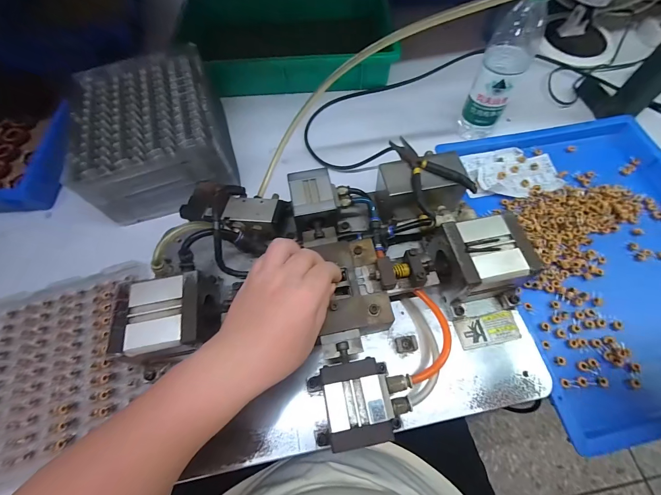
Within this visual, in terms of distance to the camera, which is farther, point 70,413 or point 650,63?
point 650,63

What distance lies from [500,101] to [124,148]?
56.2cm

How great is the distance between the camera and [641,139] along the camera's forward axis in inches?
19.13

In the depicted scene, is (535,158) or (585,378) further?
(535,158)

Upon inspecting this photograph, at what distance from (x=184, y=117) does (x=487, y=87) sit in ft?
1.480

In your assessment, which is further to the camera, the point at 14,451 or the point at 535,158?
the point at 535,158

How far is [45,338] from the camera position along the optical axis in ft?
1.251

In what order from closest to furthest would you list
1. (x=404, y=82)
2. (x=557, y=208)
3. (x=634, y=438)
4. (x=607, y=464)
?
(x=634, y=438) → (x=557, y=208) → (x=404, y=82) → (x=607, y=464)

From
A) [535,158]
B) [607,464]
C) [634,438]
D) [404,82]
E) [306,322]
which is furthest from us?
[607,464]

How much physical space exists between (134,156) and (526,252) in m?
0.498

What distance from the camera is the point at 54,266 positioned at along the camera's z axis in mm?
539

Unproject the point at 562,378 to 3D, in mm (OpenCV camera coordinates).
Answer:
(272, 154, 347)

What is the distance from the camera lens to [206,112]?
0.439 meters

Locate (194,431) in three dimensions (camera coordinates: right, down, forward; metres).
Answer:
(-0.100, 0.136, 0.219)

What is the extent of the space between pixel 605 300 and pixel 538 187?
0.189 meters

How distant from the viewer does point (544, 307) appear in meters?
0.390

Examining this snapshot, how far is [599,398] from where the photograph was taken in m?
0.335

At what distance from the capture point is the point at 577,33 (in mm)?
628

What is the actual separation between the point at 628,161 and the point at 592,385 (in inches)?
15.03

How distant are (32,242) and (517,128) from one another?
85.3 centimetres

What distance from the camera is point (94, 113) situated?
1.485ft

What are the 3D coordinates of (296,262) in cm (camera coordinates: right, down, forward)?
(-3.2, 1.4, 27.8)

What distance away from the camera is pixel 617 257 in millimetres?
417
